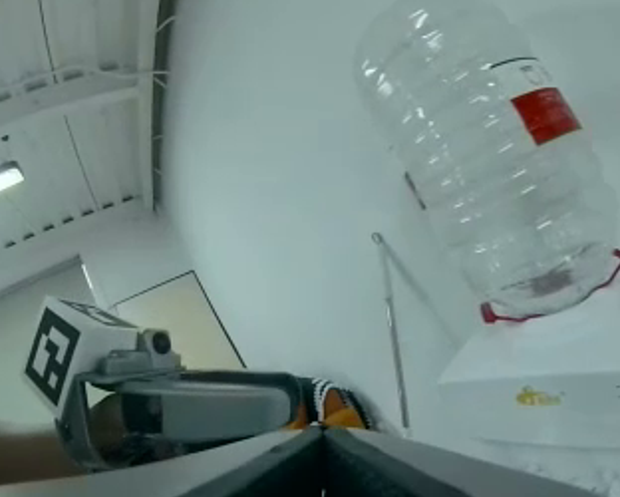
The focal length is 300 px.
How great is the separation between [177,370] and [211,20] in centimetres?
147.9

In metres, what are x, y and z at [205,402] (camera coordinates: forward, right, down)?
(0.135, -0.054, 0.077)

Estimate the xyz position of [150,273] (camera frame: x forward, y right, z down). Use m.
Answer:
(3.128, -1.785, 0.249)

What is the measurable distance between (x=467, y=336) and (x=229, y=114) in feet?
4.16

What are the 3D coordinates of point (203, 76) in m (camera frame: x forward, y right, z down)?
(1.381, -0.530, -0.866)

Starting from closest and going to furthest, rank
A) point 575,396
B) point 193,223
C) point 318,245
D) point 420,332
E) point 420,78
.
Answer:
point 575,396
point 420,78
point 420,332
point 318,245
point 193,223

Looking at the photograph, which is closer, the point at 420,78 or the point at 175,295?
the point at 420,78

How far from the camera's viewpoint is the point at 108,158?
8.254ft

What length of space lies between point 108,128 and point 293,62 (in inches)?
83.83

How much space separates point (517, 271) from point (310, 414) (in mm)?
1111

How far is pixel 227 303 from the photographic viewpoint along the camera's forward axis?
2.47 m

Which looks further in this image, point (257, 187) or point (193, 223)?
point (193, 223)

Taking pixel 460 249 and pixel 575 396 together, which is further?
pixel 460 249

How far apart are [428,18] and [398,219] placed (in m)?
0.49

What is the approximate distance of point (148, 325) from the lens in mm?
2836

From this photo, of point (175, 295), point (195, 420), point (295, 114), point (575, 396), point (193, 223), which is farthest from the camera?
point (175, 295)

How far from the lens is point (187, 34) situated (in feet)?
4.52

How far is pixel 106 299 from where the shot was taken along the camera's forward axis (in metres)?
2.90

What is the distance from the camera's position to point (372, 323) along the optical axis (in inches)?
37.80

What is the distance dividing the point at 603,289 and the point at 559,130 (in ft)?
0.69

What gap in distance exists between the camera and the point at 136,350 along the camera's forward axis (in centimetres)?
19.7

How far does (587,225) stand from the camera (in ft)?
0.85

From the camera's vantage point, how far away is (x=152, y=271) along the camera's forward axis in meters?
3.14
